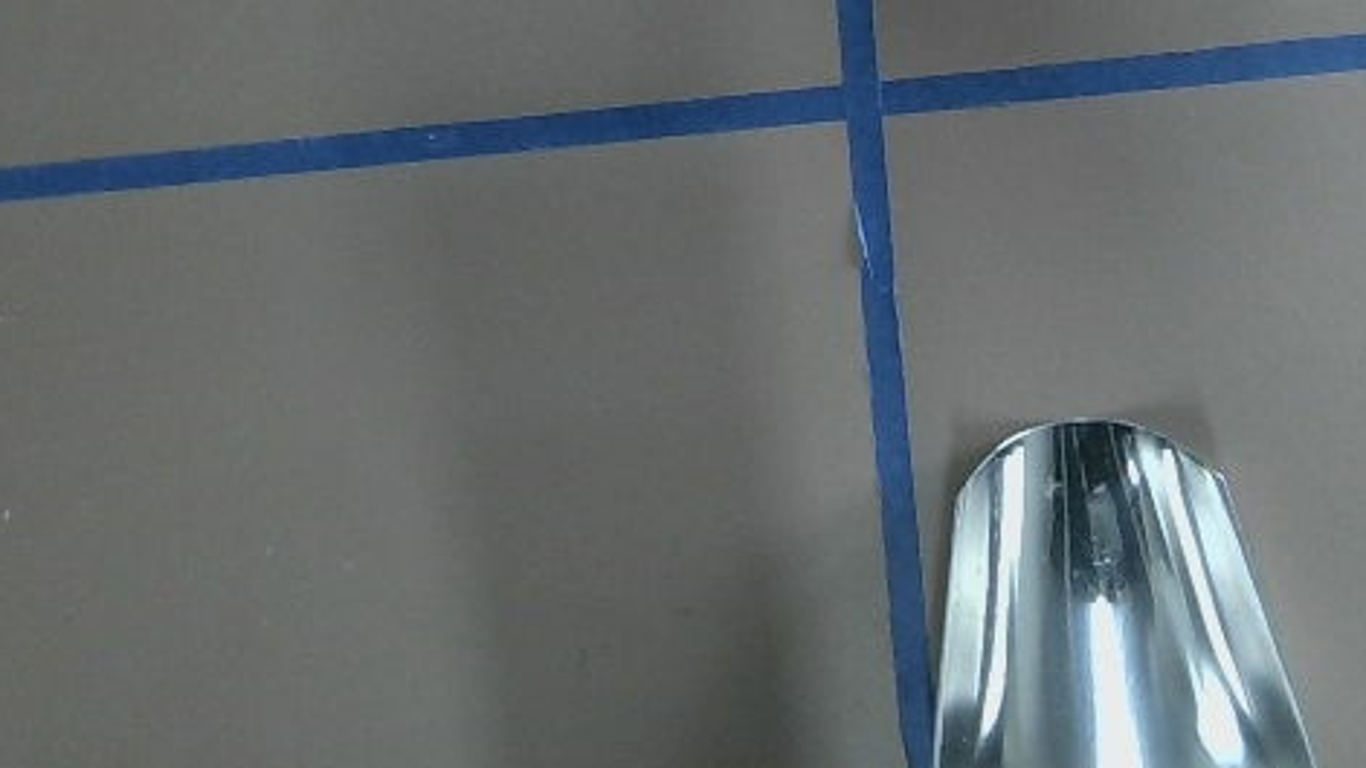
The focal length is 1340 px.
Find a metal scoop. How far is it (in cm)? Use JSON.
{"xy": [1115, 705], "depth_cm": 34.7}
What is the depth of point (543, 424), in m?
0.379
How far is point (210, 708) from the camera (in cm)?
38.4
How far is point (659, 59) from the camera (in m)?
0.378
